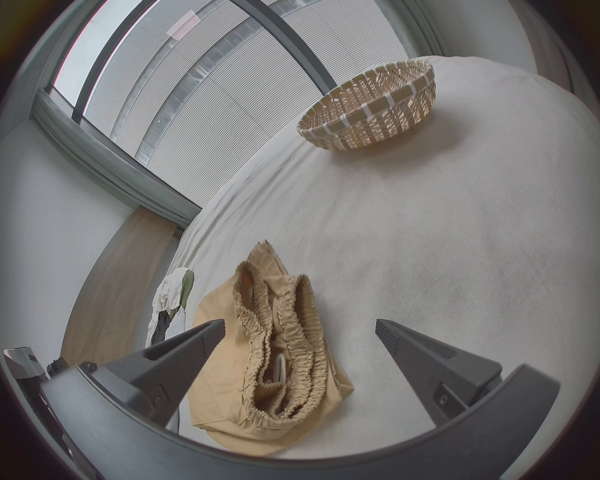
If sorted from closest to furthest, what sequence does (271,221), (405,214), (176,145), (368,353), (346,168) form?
1. (368,353)
2. (405,214)
3. (346,168)
4. (271,221)
5. (176,145)

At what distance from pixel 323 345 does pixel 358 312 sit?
0.137 ft

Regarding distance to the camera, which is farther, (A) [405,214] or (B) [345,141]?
(B) [345,141]

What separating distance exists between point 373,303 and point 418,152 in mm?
199

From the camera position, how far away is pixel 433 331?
86 mm

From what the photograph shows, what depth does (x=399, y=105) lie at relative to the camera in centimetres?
14.0

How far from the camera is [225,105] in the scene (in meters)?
0.819

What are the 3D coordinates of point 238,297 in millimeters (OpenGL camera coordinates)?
(-65, -60, -162)

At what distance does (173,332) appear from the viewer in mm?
351

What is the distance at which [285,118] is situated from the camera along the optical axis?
0.958m

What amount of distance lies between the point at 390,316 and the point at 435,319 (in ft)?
0.118

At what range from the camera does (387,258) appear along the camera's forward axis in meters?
0.138

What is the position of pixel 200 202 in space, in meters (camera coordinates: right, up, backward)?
(-0.839, 0.332, -1.222)

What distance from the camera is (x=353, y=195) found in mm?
207

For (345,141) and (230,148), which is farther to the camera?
(230,148)

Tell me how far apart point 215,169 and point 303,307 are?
1294 millimetres

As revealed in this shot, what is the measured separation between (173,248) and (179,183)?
0.536 meters

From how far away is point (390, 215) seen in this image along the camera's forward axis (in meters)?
0.157

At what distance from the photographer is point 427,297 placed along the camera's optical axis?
10.0 centimetres

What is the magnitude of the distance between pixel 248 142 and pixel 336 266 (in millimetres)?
1186

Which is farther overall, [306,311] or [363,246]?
[363,246]

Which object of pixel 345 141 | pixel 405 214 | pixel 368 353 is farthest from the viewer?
pixel 345 141

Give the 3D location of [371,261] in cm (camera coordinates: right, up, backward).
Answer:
(6.9, -2.0, -14.7)
